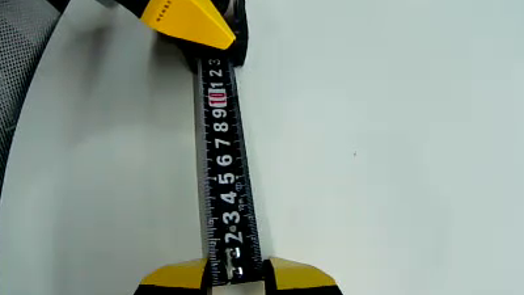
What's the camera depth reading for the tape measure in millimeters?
~111 mm
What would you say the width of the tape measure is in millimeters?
~22 mm
